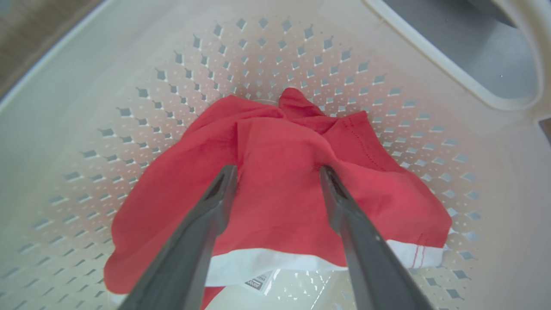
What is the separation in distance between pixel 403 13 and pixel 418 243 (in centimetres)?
29.4

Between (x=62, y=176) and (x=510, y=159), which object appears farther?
(x=510, y=159)

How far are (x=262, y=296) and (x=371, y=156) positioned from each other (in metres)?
0.174

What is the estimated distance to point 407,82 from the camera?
12.1cm

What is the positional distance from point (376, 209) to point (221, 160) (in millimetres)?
106

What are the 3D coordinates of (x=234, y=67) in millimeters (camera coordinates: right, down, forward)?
(-30, -69, 147)

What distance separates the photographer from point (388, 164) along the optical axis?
151 mm

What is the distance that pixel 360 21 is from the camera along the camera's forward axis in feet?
0.338

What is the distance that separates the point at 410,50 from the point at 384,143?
7.9 cm

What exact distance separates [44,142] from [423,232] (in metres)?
0.205

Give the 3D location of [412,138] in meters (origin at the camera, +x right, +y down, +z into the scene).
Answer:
(0.100, -0.019, 0.151)

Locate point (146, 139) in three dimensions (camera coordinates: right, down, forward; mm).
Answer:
(-84, -16, 134)

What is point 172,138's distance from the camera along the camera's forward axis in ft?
0.513

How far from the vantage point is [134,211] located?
0.487 ft

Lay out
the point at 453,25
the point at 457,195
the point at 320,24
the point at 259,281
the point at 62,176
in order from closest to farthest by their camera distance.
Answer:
the point at 62,176, the point at 320,24, the point at 457,195, the point at 259,281, the point at 453,25

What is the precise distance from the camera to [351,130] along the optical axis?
158 millimetres

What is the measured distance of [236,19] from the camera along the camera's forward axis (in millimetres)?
110

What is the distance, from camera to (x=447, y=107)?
120mm

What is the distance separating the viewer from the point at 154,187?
0.148 m

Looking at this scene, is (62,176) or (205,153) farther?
(205,153)

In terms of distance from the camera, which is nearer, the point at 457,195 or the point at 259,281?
the point at 457,195

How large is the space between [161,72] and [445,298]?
8.55 inches

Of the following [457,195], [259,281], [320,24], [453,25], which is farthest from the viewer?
[453,25]
